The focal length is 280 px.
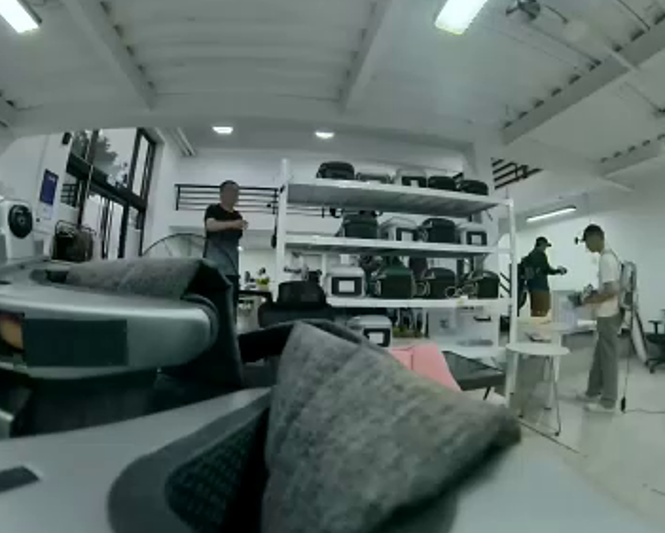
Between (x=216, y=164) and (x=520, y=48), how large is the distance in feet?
24.892

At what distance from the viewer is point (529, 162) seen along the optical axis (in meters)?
3.278

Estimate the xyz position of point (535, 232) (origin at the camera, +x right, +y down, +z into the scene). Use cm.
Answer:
(450.8, -69.0, 577.5)

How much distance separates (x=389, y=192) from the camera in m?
2.259

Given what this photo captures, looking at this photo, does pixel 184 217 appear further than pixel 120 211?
Yes

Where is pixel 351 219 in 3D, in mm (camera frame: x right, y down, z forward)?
(159, -386, 2327)

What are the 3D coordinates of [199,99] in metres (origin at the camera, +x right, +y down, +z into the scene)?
(-1.294, -1.674, 2.388)

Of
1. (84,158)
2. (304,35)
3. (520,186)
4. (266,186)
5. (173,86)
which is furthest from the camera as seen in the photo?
(266,186)

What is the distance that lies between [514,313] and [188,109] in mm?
3596

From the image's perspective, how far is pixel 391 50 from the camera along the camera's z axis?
196.5 centimetres

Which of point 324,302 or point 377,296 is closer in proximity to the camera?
point 324,302

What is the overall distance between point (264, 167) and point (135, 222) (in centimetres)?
378.4

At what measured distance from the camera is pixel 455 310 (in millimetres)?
2609

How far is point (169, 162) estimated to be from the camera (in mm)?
7123

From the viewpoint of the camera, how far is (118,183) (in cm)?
520.1

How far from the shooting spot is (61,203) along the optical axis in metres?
3.531

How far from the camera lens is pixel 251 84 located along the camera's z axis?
2.368 m

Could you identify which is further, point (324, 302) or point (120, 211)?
point (120, 211)

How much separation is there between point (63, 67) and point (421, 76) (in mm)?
3374

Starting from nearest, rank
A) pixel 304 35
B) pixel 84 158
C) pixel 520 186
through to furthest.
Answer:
1. pixel 304 35
2. pixel 84 158
3. pixel 520 186

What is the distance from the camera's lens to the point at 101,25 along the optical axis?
1.220 metres

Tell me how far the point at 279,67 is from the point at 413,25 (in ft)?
3.862

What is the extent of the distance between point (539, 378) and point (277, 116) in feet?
11.948
